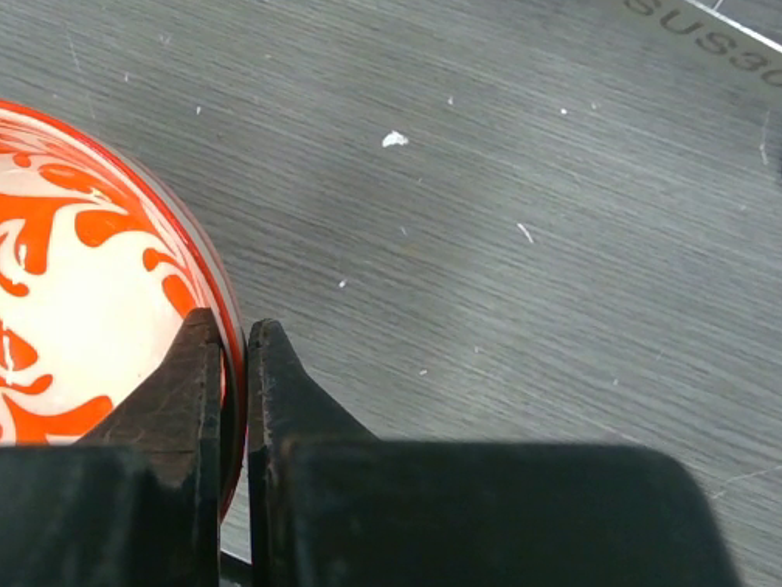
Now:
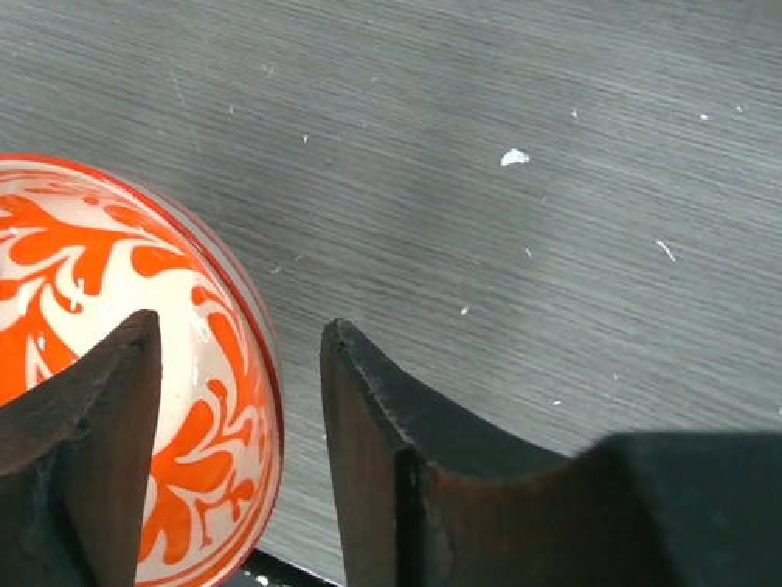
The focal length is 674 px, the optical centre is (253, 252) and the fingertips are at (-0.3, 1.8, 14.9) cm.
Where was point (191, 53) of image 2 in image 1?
[88, 18]
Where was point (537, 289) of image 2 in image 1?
[409, 265]
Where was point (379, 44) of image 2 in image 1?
[273, 22]
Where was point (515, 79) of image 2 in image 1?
[398, 65]
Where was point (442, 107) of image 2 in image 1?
[330, 88]
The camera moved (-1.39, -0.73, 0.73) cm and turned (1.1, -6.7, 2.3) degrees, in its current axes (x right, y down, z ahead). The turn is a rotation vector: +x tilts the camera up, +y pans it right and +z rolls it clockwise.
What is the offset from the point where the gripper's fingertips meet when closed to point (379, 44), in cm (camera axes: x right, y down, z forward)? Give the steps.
Match in image 1: (273, 22)
Lens distortion: small
Without the rotation = (273, 22) rotated by (-1.1, 6.7, -2.3) degrees = (343, 32)
Disparity in x = 343 - 379 = -36 px
Pixels from centre = 343 - 253 = 90 px
Depth = (focal length · move right - pixels from centre · move ahead) / disparity = (674 · (-1.39) - 90 · 0.73) / (-36) = (-936.86 - 65.7) / (-36) = -1002.56 / (-36) = 27.8 cm
Right of the camera = (x - centre x) · depth / focal length = (379 - 253) · 27.8 / 674 = 5.2 cm
Down from the camera = (y - centre y) · depth / focal length = (44 - 252) · 27.8 / 674 = -8.6 cm
Offset = (right, down, depth) - fingertips = (5.2, -8.6, 27.8) - (-0.3, 1.8, 14.9) = (5.5, -10.4, 12.9) cm
Would the fingertips close on that exact spot? no
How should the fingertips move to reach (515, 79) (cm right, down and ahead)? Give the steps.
Match in image 1: (398, 65)
Lens distortion: small
Without the rotation = (398, 65) rotated by (-1.1, 6.7, -2.3) degrees = (474, 66)
Disparity in x = 474 - 515 = -41 px
Pixels from centre = 474 - 253 = 221 px
Depth = (focal length · move right - pixels from centre · move ahead) / disparity = (674 · (-1.39) - 221 · 0.73) / (-41) = (-936.86 - 161.33) / (-41) = -1098.19 / (-41) = 26.8 cm
Right of the camera = (x - centre x) · depth / focal length = (515 - 253) · 26.8 / 674 = 10.4 cm
Down from the camera = (y - centre y) · depth / focal length = (79 - 252) · 26.8 / 674 = -6.9 cm
Offset = (right, down, depth) - fingertips = (10.4, -6.9, 26.8) - (-0.3, 1.8, 14.9) = (10.7, -8.7, 11.9) cm
Would the fingertips close on that exact spot? no
